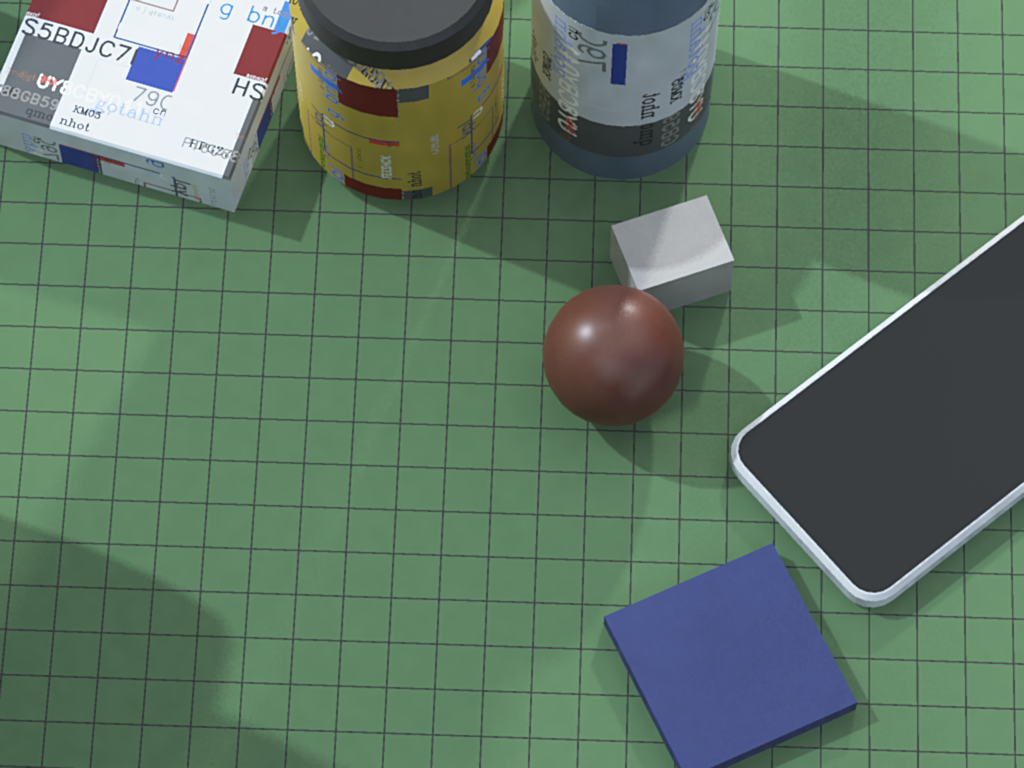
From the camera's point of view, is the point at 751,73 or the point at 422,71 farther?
the point at 751,73

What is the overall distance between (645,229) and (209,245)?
0.449 ft

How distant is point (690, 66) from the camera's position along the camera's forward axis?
47.71 inches

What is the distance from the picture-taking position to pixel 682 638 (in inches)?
46.90

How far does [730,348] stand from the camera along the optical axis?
1238mm

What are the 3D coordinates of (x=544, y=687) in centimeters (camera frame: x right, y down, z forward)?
(1.0, 9.0, 119.2)

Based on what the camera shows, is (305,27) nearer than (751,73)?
Yes

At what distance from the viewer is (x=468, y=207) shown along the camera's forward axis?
4.128ft

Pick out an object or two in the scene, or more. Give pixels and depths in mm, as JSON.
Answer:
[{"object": "tile", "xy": [730, 662], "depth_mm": 1188}, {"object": "ball", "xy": [613, 355], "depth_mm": 1192}]

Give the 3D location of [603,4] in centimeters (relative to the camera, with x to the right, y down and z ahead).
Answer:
(2.7, -11.0, 116.6)

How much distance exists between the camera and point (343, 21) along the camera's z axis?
1.174 m

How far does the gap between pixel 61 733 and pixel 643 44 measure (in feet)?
0.872

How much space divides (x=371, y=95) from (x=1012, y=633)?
249 mm

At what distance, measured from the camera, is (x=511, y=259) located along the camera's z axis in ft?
4.103

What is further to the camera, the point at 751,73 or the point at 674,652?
the point at 751,73

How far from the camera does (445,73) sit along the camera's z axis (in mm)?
1189

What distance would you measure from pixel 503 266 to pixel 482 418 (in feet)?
0.171

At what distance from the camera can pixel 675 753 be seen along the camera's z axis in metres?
1.176
